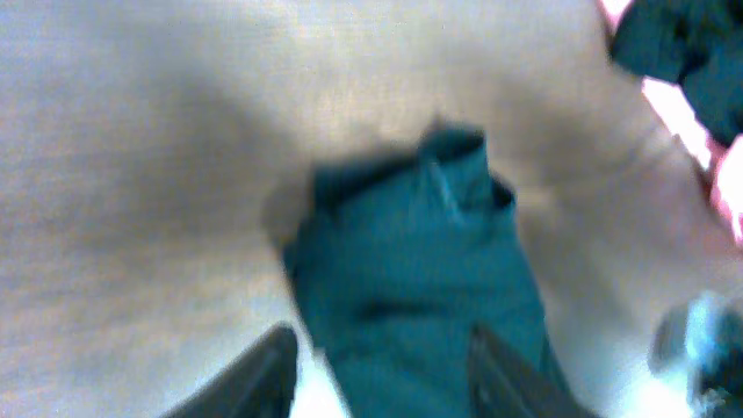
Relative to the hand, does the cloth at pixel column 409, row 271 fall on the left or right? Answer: right
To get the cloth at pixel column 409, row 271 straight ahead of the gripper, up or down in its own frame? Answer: down
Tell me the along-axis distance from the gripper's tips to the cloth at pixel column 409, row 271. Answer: about 10.0 cm
